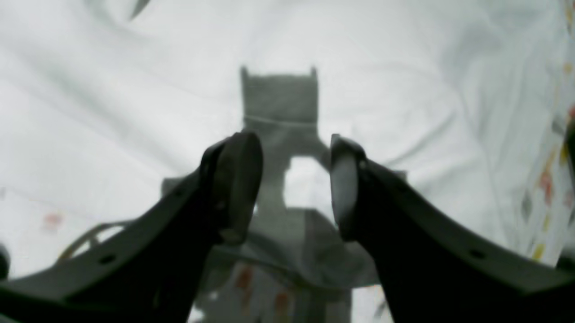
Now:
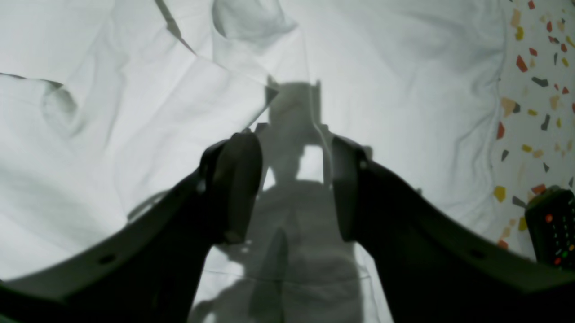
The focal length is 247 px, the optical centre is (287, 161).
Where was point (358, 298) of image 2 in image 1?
hidden
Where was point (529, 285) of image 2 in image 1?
on the gripper
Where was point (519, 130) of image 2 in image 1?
out of view
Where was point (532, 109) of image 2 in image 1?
out of view
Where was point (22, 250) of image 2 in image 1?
out of view
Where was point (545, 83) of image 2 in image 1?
out of view
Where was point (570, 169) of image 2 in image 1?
out of view
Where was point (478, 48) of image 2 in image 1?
out of view
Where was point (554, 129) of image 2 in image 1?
out of view
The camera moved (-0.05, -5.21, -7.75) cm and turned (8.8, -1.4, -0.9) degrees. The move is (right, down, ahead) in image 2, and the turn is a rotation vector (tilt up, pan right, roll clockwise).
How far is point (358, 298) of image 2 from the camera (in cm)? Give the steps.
In image 1: hidden, so can't triangulate
Depth by eye: about 18.6 cm
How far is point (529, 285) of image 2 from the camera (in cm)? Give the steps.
In image 1: it moves with the camera, so can't triangulate
Depth by eye: about 4.2 cm
